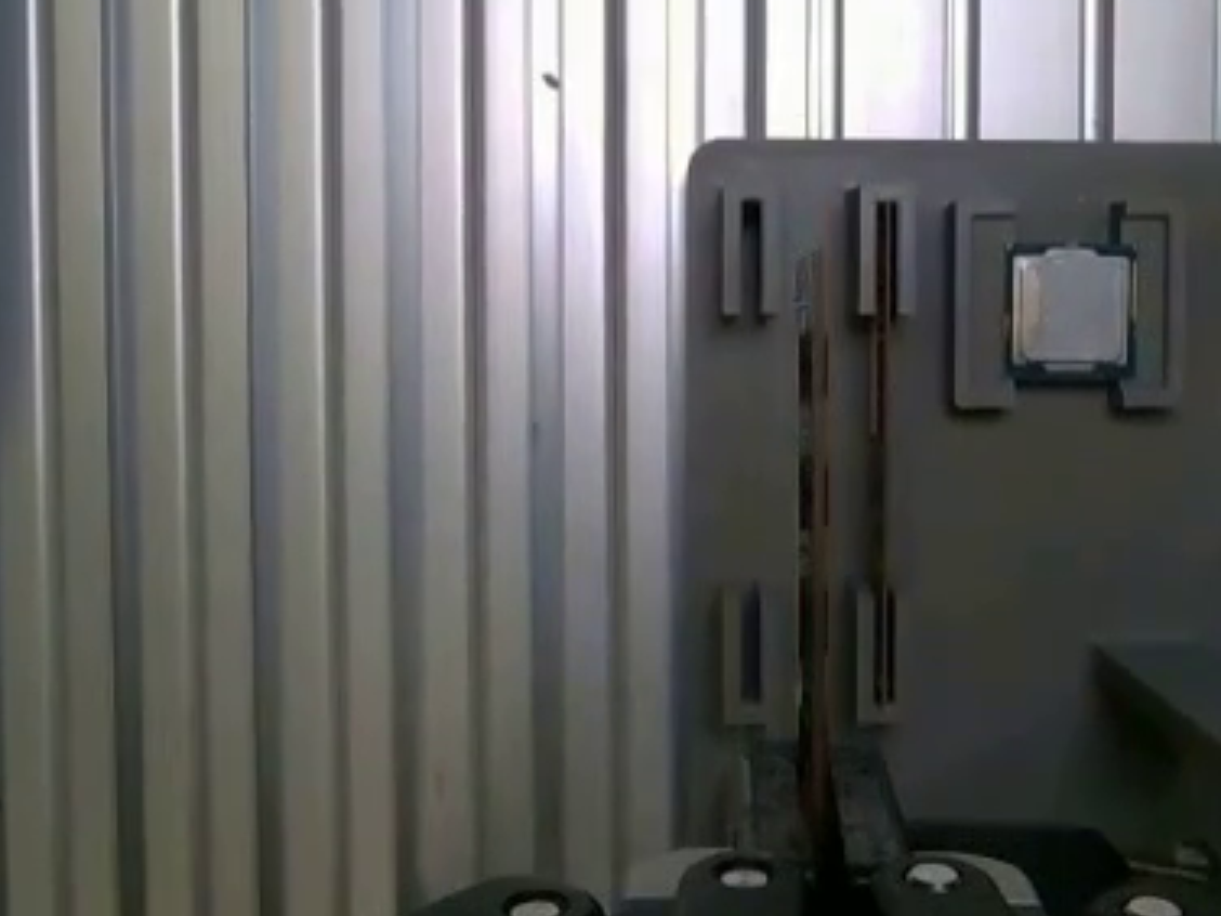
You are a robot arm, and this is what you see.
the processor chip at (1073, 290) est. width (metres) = 0.033
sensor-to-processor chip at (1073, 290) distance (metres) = 0.349
